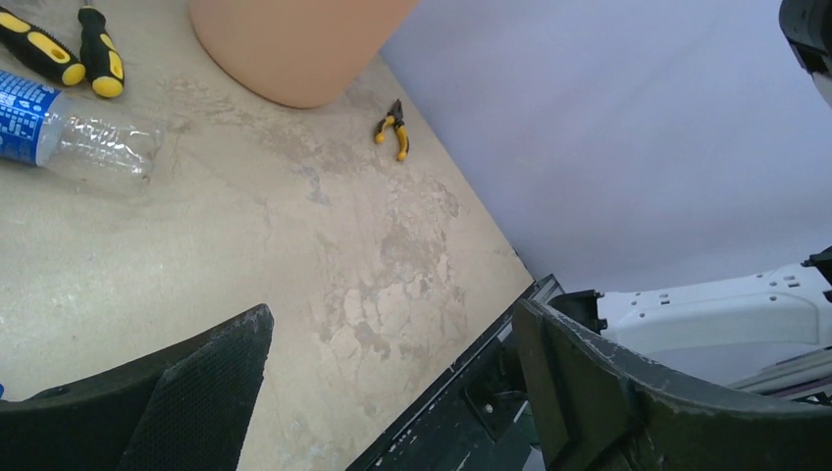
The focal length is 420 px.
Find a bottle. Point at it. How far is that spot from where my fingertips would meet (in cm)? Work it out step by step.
Where the fingertips would meet: pixel (400, 307), depth ≈ 14.8 cm
Bottle: pixel (53, 136), depth ≈ 27.8 cm
Ahead = object depth − fingertip depth = 27.8 − 14.8 = 13.0 cm
Right of the fingertips ≈ -23.7 cm
Down from the fingertips ≈ -9.1 cm
Distance = √(ahead² + right² + down²) = √(13.0² + (-23.7)² + (-9.1)²) = 28.5 cm
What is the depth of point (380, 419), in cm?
39.4
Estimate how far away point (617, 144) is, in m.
0.68
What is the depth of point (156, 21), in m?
0.47
